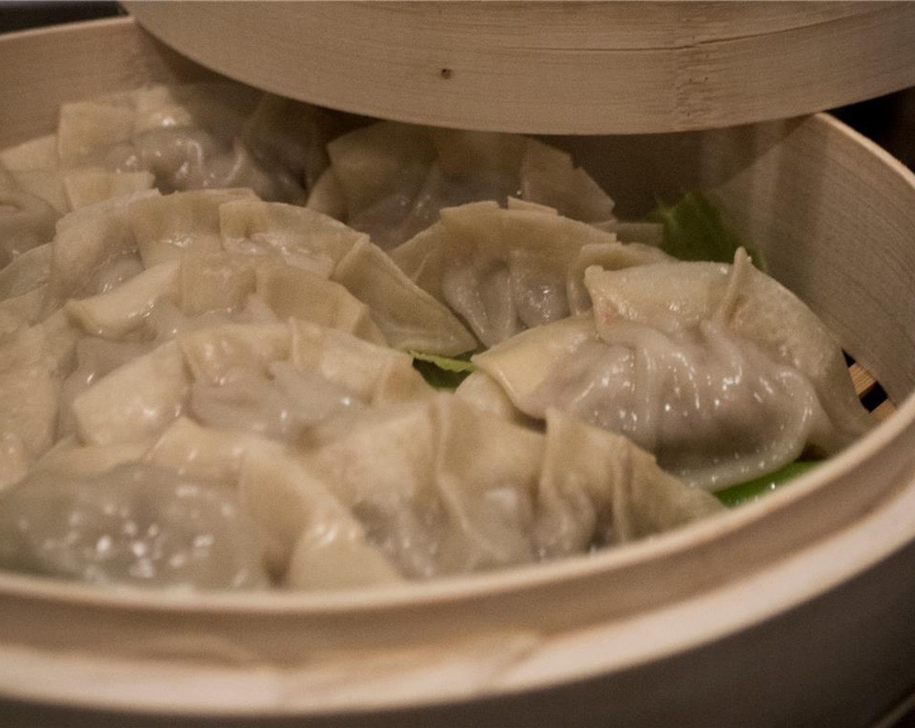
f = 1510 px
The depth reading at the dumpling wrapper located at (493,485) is 11.5 inches.
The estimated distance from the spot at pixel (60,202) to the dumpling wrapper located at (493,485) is 6.9 inches.
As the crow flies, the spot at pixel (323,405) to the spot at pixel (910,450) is 4.5 inches.
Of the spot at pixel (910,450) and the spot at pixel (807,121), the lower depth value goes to the spot at pixel (910,450).
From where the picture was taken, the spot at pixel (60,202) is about 16.0 inches away.
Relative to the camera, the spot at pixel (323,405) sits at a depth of 12.1 inches.
